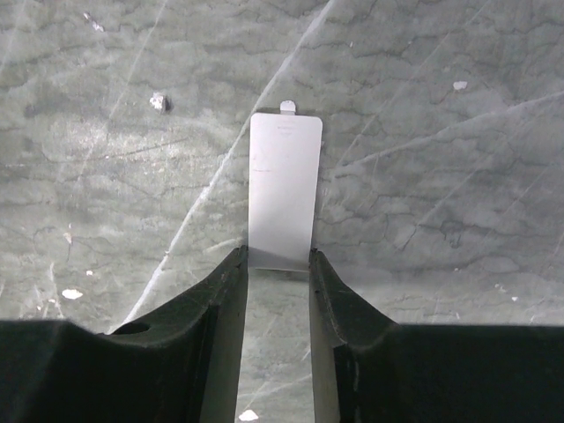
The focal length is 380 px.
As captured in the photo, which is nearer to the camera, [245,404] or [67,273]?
[67,273]

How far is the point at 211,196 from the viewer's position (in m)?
0.143

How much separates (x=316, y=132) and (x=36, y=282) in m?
0.133

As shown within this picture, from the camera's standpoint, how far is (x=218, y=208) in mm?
145

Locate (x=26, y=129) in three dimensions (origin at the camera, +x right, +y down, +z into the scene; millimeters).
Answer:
(-88, -28, 133)

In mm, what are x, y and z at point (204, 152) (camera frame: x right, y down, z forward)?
(-27, -21, 135)

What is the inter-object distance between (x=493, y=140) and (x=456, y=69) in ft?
0.096

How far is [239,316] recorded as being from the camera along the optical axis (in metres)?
0.116

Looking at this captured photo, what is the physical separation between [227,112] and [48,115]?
2.41 inches

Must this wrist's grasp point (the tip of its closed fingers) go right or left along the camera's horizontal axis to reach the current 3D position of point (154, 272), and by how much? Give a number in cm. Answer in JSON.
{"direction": "left", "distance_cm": 5.1}

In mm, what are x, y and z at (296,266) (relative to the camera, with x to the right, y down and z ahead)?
(6, 22, 154)

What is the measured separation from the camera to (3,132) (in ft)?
0.441

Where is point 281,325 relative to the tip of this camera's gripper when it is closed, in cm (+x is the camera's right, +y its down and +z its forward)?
(0.1, 3.3, 2.0)

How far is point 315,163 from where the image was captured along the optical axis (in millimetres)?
134

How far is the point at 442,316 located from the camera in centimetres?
16.5

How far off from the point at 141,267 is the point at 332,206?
0.082 m

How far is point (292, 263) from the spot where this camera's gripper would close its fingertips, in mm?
7

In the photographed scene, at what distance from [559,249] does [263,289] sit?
0.394ft

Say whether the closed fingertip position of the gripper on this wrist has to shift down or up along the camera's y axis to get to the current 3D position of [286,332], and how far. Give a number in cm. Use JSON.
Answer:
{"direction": "down", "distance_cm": 3.6}

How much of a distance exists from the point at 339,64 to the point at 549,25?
6.5cm

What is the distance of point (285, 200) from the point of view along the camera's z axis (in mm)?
141

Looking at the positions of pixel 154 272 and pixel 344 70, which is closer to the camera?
pixel 344 70

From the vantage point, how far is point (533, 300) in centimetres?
16.0

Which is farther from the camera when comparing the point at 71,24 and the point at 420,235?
the point at 420,235

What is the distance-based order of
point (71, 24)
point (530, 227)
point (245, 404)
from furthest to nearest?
point (245, 404) → point (530, 227) → point (71, 24)

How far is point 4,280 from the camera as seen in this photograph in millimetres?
164

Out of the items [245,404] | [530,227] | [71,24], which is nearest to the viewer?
[71,24]
